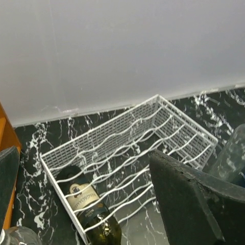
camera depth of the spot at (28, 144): 0.690 metres.
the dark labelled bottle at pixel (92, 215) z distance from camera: 0.477 metres.
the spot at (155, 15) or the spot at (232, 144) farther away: The spot at (155, 15).
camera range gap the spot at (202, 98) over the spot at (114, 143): 0.189 metres.
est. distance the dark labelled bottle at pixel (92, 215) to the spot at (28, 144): 0.348 metres.
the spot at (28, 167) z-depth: 0.635 metres.
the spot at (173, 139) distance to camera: 0.706 metres.
